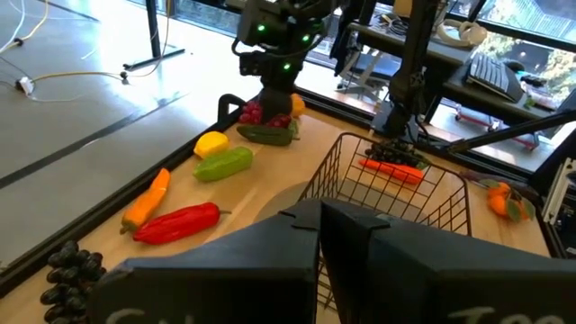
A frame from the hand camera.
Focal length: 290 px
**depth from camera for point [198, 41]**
3.52 m

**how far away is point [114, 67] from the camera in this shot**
2.61 m

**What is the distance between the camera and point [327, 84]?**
2.77 m

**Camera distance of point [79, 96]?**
2.19 m

